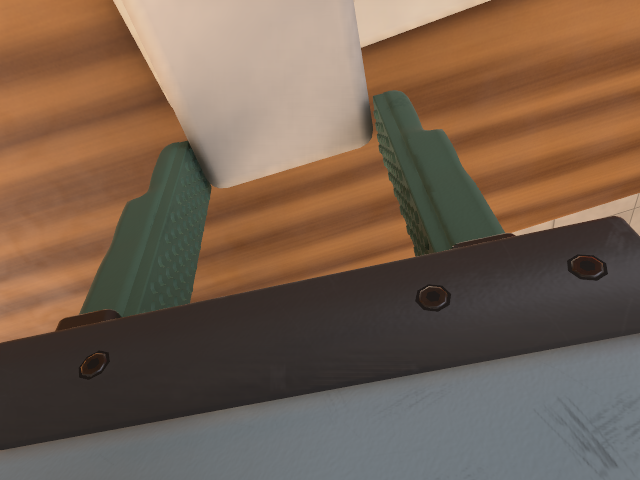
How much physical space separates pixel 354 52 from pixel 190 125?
0.053m

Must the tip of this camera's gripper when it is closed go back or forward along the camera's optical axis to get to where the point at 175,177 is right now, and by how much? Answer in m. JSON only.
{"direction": "back", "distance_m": 0.021}

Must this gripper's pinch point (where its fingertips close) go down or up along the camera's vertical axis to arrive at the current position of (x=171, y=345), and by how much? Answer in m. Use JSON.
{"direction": "down", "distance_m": 0.048}

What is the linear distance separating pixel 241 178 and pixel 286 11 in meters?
0.053

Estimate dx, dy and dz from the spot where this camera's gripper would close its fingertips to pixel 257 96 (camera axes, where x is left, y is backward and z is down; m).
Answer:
(0.007, 0.018, -0.010)

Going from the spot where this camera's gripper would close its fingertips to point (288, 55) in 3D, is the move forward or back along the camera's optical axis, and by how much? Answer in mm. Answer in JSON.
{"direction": "back", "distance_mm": 24}

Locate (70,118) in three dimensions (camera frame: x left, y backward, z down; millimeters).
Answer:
(171, -302, -83)

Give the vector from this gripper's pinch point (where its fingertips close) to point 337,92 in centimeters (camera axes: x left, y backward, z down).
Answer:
(-1.6, 1.4, -1.3)

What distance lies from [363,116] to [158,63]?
63 mm

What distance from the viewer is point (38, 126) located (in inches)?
11.84

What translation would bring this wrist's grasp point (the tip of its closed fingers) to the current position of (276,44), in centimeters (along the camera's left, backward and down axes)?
(0.1, 2.6, -2.2)

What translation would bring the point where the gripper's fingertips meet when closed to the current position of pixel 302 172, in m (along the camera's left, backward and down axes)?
(0.003, -0.215, -0.023)

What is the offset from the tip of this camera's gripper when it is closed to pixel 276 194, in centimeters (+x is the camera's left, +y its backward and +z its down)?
(2.6, -22.3, -0.6)

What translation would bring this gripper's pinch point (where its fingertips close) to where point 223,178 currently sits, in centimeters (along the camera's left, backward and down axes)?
(2.1, 0.3, 1.2)

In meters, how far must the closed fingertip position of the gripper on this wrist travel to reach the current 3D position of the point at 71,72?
0.215

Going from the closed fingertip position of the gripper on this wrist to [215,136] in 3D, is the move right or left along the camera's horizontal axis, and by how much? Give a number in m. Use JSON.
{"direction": "left", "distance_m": 0.021}

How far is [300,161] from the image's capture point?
148 mm

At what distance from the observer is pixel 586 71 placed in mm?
355

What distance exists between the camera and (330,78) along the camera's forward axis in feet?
0.431

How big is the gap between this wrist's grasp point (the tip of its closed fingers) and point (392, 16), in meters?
0.171
